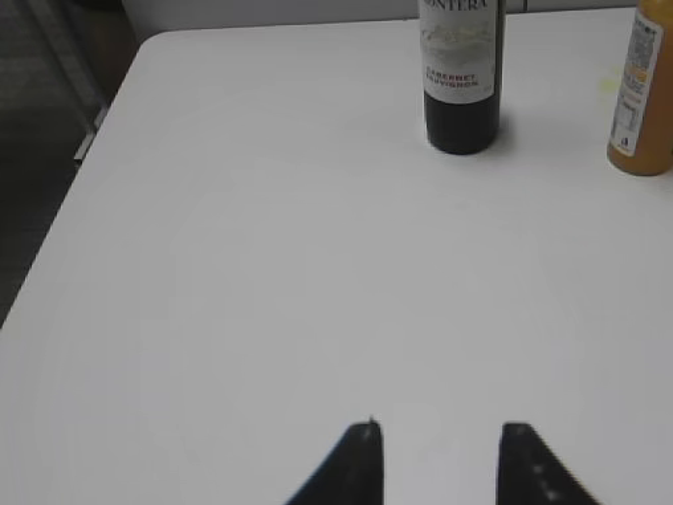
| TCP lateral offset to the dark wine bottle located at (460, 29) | 17 millimetres right |
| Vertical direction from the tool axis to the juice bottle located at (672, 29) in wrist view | up |
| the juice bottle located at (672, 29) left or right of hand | right |
